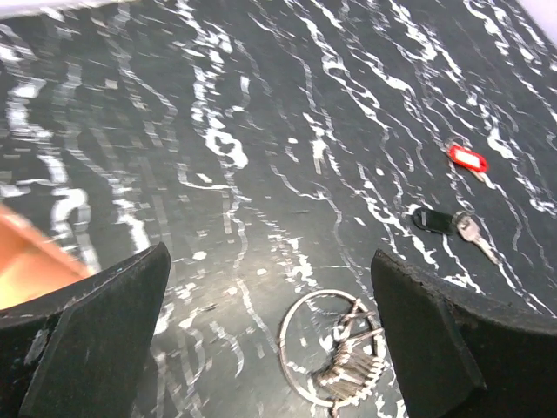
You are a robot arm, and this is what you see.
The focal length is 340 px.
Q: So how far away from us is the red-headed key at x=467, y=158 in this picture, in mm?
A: 363
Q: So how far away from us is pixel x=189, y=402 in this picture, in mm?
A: 222
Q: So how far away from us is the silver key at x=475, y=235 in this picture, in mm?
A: 332
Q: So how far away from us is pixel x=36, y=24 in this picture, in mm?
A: 289
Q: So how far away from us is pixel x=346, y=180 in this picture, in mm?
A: 316
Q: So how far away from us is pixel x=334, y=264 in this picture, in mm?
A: 284
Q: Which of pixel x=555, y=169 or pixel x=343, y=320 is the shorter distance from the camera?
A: pixel x=343, y=320
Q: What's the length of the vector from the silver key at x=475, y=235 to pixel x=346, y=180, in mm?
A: 141
